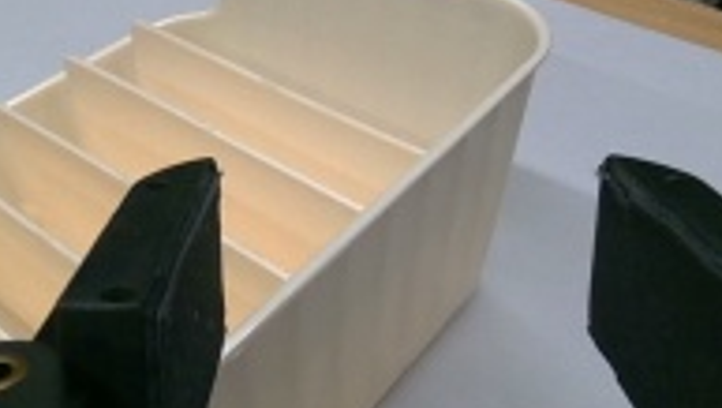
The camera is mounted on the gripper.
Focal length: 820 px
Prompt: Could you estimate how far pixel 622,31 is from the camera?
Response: 0.381 metres

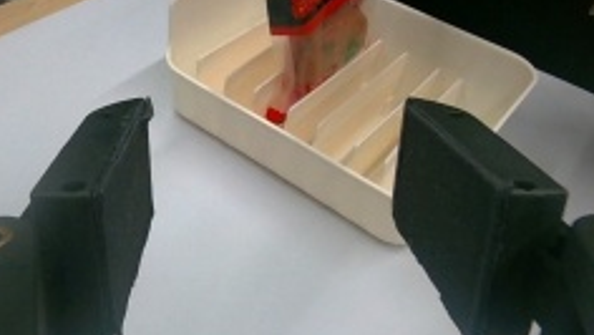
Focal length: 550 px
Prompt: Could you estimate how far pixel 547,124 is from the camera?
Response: 0.502 metres

